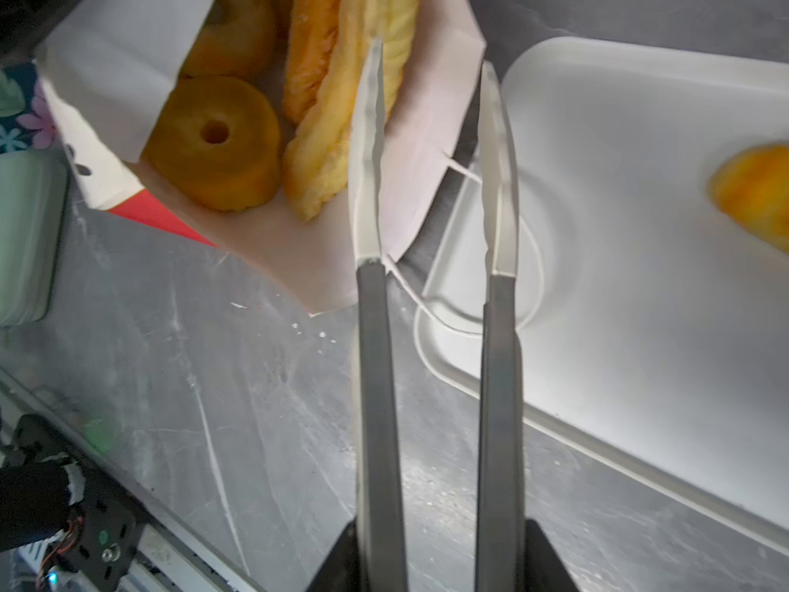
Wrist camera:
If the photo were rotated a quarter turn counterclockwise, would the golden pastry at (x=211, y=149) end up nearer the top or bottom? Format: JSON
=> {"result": "bottom"}
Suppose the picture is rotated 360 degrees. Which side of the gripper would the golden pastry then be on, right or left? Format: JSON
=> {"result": "left"}
